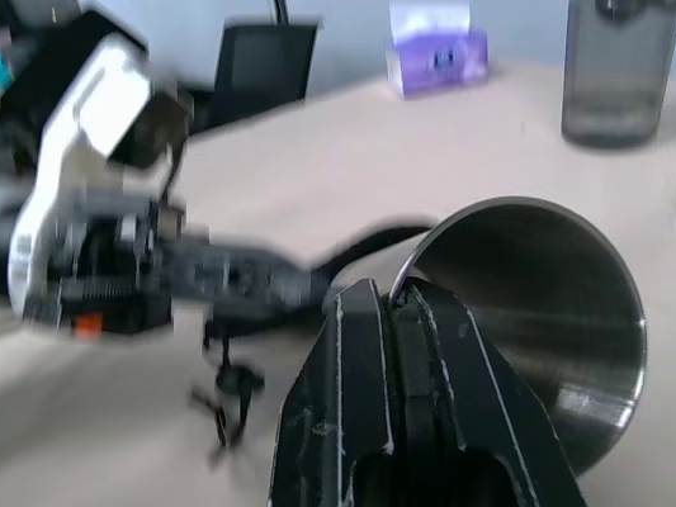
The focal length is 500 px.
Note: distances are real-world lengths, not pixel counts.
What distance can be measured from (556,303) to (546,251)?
0.02m

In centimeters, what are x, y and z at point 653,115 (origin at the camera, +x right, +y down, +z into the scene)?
(26.1, -11.4, 41.4)

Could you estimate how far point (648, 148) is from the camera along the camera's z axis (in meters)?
0.43

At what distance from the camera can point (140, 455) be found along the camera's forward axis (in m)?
0.24

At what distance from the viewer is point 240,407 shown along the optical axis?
0.25 m

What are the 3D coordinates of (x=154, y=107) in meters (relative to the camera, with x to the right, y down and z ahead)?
(-0.070, -0.055, 0.187)

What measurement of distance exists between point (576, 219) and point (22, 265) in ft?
0.65

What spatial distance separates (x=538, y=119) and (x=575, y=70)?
0.308 ft

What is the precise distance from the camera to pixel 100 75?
19.4 cm

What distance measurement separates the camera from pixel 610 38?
1.307ft

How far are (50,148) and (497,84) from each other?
57.8 centimetres

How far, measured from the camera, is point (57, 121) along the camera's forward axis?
0.662 feet

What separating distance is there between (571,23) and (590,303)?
397 mm

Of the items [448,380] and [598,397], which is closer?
[448,380]

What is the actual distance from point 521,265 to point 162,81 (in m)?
0.15

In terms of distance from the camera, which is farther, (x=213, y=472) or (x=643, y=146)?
(x=643, y=146)

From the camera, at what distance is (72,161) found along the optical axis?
20.0 centimetres

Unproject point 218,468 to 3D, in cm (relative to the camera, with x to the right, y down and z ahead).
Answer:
(-5.5, 9.9, 23.1)

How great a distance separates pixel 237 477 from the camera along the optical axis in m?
0.23

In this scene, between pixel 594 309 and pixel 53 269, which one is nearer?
pixel 594 309

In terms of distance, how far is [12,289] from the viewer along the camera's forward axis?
0.661 feet

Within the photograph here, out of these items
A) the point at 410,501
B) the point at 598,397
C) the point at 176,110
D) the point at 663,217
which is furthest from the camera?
the point at 663,217

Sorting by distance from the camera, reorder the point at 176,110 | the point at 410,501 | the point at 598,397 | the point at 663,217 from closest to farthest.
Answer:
1. the point at 410,501
2. the point at 598,397
3. the point at 176,110
4. the point at 663,217
